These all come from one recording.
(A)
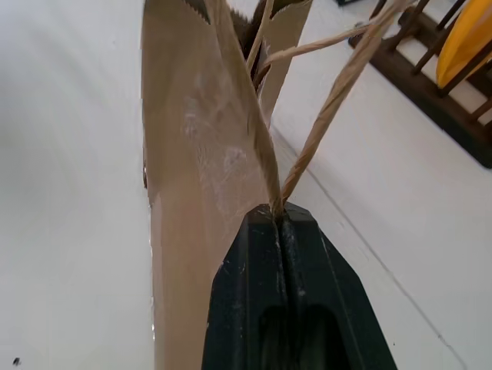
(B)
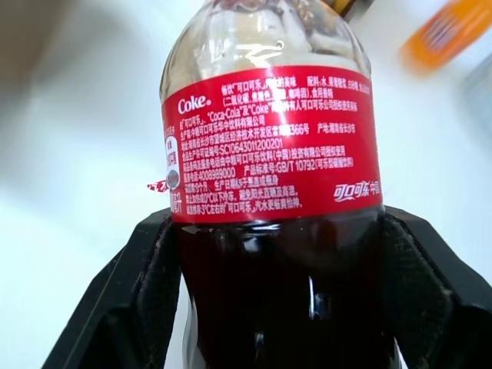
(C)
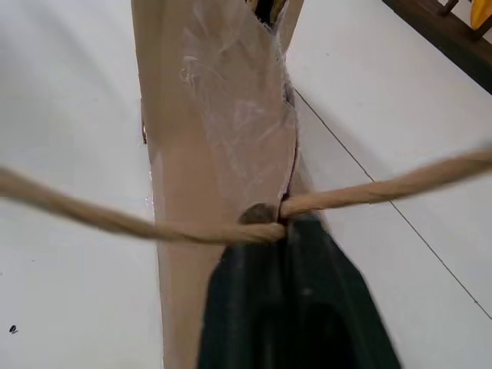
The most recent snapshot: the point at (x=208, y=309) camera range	2.4 inches.
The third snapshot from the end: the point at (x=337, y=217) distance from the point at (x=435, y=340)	4.5 inches.
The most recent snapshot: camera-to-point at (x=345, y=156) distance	9.5 inches.
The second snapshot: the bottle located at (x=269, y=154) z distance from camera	2.6 inches.
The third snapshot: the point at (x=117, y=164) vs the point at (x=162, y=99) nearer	The point at (x=162, y=99).
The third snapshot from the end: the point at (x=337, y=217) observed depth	10.2 inches.
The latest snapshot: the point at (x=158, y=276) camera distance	6.8 inches.
